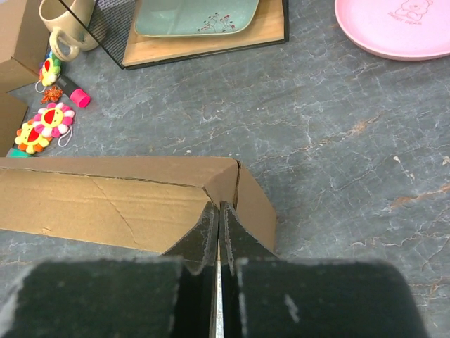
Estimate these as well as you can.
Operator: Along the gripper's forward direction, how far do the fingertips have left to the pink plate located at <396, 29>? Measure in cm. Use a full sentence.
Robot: Along the tool axis, the pink plate located at <396, 29> sits beyond the tool tip by 29 cm.
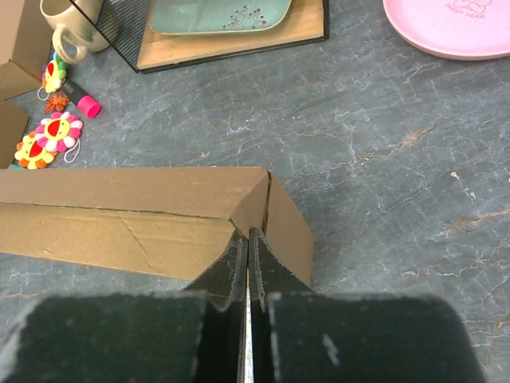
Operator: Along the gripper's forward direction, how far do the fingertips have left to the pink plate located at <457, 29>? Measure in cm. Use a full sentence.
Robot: Along the tool axis, the pink plate located at <457, 29> sits beyond the tool tip by 28 cm.
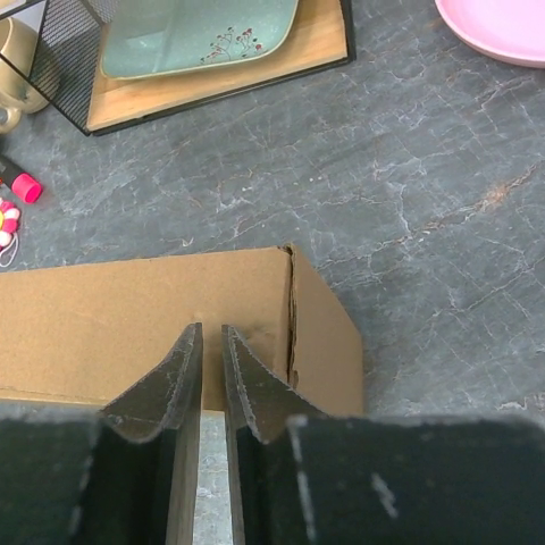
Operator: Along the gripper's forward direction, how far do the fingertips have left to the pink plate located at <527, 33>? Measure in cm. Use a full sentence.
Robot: Along the tool axis, the pink plate located at <527, 33> sits beyond the tool tip by 26 cm.
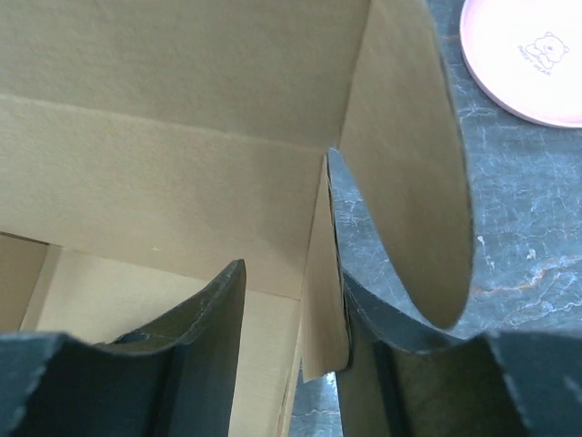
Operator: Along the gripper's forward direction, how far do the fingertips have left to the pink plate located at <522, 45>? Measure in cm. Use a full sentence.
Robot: Along the tool axis, the pink plate located at <522, 45> sits beyond the tool tip by 30 cm.
